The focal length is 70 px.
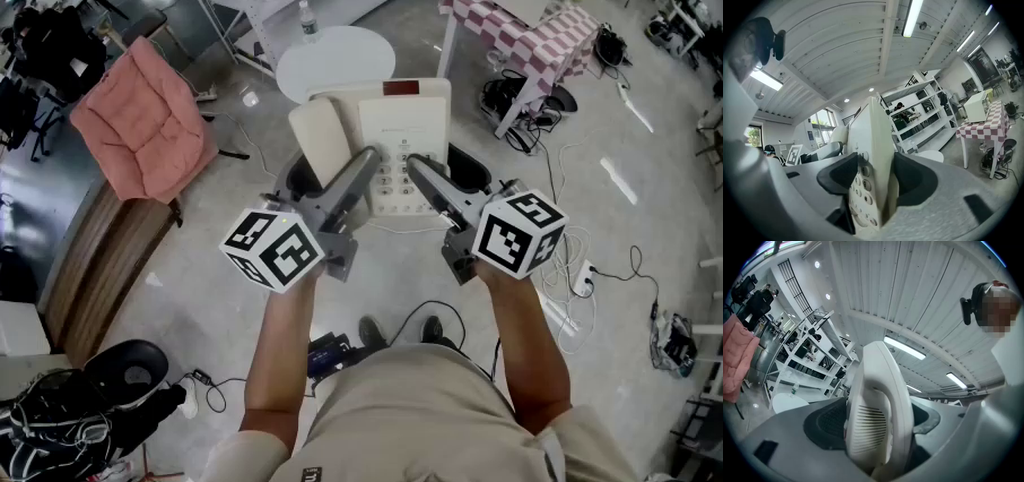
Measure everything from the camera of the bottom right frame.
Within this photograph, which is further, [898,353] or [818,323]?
[898,353]

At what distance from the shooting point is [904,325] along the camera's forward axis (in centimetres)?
158.1

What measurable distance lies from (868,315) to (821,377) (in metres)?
3.179

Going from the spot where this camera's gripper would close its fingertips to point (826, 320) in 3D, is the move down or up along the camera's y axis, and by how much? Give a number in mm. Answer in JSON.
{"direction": "up", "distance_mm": 803}

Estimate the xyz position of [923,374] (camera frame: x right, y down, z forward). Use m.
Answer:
(2.266, 0.563, 2.907)

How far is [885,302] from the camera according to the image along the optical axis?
4.303 ft

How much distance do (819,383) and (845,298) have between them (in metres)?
2.514

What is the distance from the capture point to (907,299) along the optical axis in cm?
105.2

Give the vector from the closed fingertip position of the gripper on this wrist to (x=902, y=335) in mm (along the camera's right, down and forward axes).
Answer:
(688, -706, 1501)

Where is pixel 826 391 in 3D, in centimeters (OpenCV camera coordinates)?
(-202.0, 124.8, 253.8)

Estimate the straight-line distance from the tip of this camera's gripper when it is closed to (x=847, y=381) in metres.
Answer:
6.228

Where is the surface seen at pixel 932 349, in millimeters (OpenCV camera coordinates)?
(1444, -308, 1447)

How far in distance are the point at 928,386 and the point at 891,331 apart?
4.176 m

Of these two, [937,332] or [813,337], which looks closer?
[813,337]

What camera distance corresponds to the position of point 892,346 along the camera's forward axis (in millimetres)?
2513

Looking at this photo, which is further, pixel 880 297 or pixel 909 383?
pixel 909 383

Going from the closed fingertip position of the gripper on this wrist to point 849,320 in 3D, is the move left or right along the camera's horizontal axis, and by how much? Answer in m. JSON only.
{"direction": "left", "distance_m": 0.849}

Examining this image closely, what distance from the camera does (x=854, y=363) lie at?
6202mm

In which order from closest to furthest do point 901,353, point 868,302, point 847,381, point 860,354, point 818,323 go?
point 818,323 → point 868,302 → point 901,353 → point 860,354 → point 847,381

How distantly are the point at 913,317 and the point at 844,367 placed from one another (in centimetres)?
248.5

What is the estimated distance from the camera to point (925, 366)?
244.7 centimetres

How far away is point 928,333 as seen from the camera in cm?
137.4

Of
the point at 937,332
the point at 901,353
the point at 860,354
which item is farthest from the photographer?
the point at 860,354

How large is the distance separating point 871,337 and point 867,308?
1.107 meters

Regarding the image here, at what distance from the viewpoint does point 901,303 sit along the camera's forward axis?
1.161 metres

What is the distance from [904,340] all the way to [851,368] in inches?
205.11

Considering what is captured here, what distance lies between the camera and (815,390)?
6.240 ft
